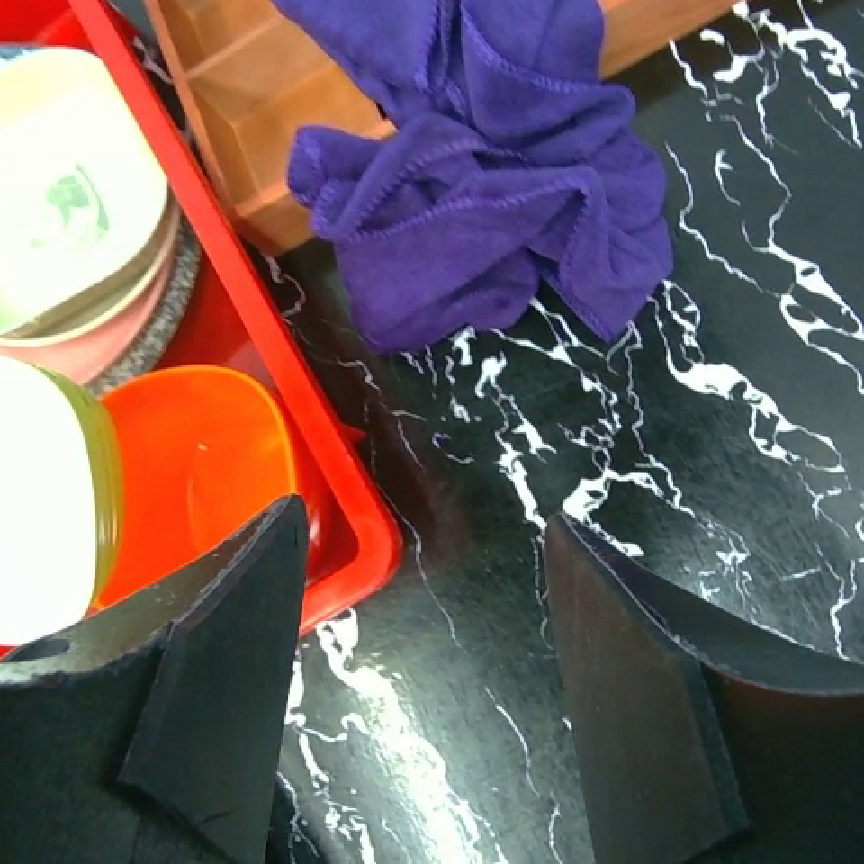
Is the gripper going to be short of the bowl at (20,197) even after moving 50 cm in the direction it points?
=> No
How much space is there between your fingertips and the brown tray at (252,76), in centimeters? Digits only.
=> 32.7
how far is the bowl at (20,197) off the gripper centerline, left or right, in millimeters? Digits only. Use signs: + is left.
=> +223
